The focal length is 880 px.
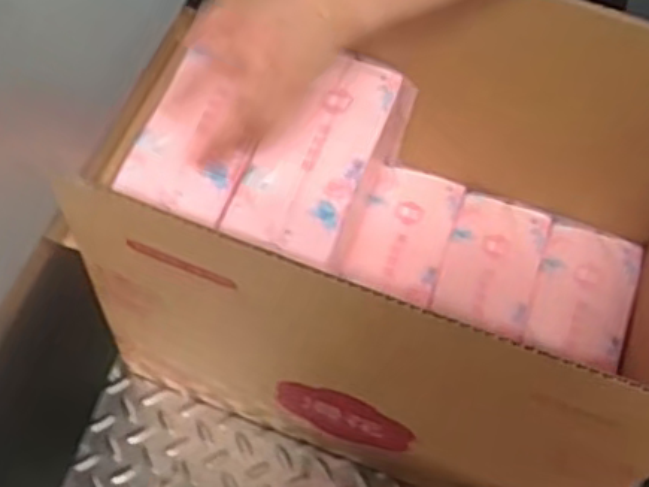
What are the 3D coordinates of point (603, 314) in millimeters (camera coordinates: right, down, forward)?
(246, 62, 785)

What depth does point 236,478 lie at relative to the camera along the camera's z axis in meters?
0.844

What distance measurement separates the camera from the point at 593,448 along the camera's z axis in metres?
0.621

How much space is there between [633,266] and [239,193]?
1.232 feet

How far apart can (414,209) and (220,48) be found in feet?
0.961

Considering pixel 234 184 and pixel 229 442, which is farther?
pixel 229 442

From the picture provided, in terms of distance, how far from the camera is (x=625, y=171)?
0.770 meters

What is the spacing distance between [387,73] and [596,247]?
260 millimetres

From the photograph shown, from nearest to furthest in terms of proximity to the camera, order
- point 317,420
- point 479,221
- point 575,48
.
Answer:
1. point 575,48
2. point 317,420
3. point 479,221

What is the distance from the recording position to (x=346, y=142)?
704mm

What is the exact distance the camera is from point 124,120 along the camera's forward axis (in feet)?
2.278

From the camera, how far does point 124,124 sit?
0.694 m

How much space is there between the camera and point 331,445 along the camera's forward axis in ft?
2.811

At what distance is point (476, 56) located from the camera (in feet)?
2.382

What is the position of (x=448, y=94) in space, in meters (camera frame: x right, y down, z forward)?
(0.110, -0.132, 0.787)

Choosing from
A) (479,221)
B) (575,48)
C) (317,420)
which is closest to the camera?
(575,48)

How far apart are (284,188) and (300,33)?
0.140 metres

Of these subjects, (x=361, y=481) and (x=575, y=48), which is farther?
(x=361, y=481)

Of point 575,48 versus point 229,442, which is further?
point 229,442

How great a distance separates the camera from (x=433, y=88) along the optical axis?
31.04 inches

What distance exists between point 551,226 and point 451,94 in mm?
158

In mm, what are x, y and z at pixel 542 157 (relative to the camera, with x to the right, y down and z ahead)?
(198, -78, 806)

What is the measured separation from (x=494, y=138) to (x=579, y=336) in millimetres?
194
